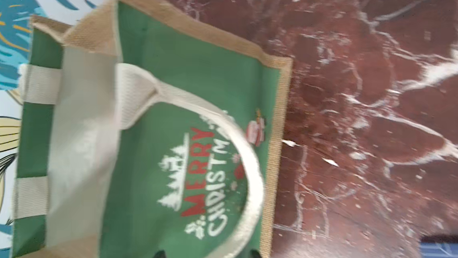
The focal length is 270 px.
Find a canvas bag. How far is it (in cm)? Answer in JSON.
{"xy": [143, 88], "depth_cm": 17.6}
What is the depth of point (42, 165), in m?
0.306
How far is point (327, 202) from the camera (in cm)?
29.7
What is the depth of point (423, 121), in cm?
24.7
